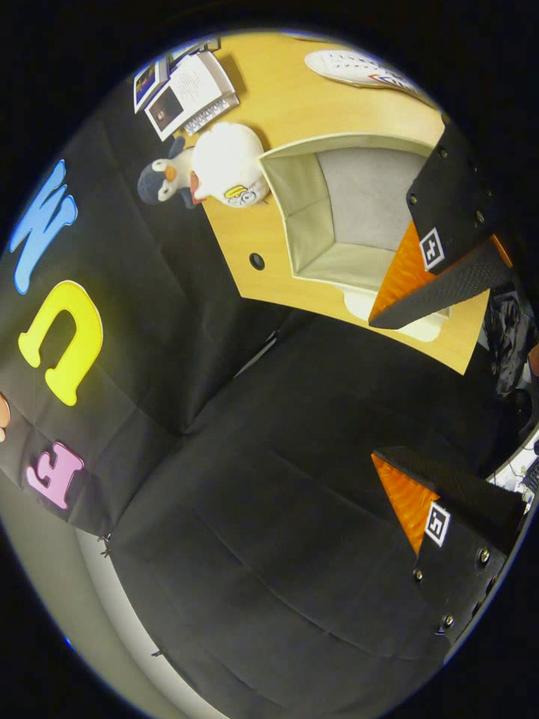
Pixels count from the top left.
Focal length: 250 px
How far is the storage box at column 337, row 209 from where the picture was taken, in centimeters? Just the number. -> 36.6
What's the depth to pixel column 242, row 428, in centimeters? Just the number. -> 80.3
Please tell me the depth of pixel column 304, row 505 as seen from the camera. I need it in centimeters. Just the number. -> 57.6
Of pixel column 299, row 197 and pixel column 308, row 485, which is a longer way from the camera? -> pixel column 308, row 485
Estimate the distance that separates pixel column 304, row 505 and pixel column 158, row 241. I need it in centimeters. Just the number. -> 90.3
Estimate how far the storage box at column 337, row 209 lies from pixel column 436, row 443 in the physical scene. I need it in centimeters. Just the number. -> 69.9
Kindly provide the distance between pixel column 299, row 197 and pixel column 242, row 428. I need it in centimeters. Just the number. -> 70.7
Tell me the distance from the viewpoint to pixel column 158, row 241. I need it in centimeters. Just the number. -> 61.0
